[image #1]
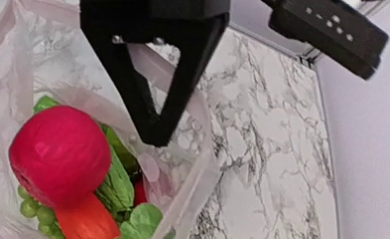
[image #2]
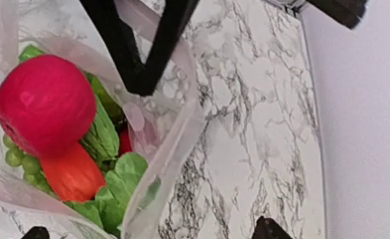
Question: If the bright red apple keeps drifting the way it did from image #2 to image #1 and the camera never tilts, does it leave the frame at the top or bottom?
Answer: bottom

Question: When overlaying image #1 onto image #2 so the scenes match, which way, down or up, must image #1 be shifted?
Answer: up

